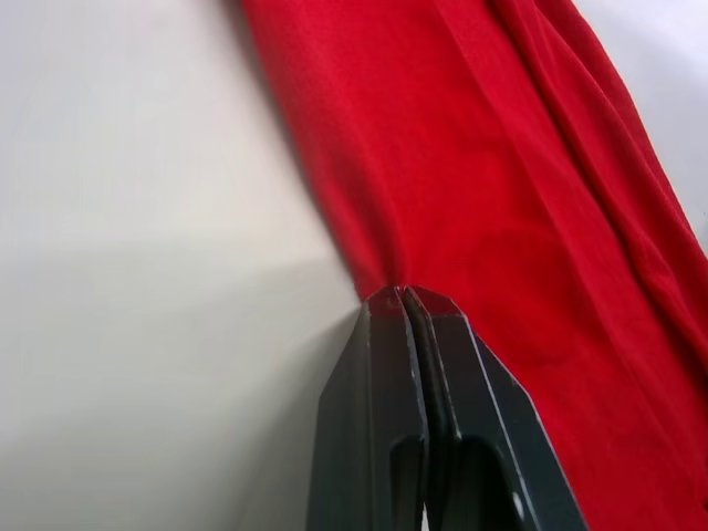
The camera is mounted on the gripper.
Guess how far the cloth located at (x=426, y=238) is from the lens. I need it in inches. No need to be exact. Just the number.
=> 4
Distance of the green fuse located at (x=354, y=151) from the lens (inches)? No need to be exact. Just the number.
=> Green fuse not visible.
